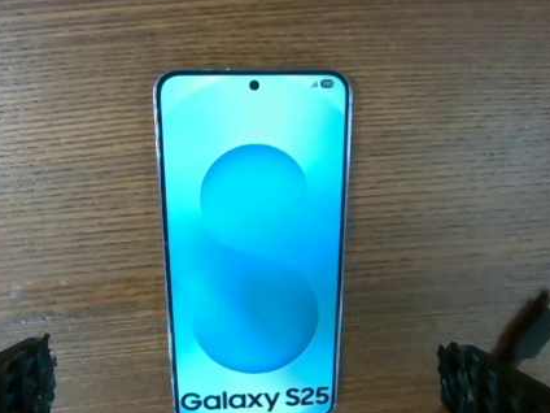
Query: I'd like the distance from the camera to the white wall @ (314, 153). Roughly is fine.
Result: I don't see the white wall anywhere in the frame.
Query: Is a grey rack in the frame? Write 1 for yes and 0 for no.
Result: 0
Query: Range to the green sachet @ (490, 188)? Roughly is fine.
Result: I don't see the green sachet anywhere in the frame.
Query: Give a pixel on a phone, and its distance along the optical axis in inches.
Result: (254, 244), 6 inches
